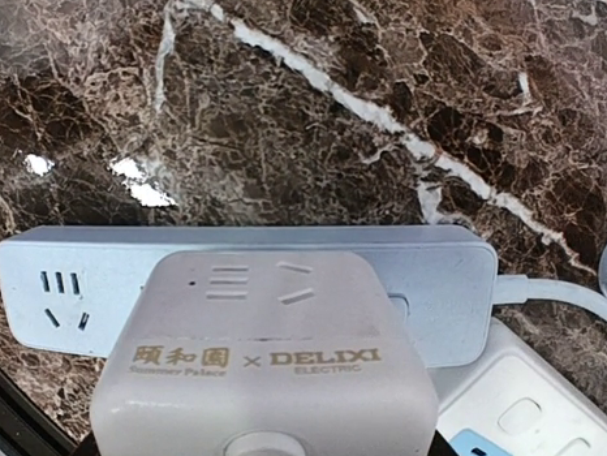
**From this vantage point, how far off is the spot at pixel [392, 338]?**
It's roughly 7.5 cm from the lens.

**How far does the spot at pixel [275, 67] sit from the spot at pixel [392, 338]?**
About 10.1 cm, straight-line.

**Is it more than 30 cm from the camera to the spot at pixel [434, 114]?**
No

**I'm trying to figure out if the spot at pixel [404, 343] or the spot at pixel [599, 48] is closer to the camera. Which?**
Going with the spot at pixel [404, 343].

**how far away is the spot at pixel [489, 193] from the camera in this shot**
15.1 cm, roughly.

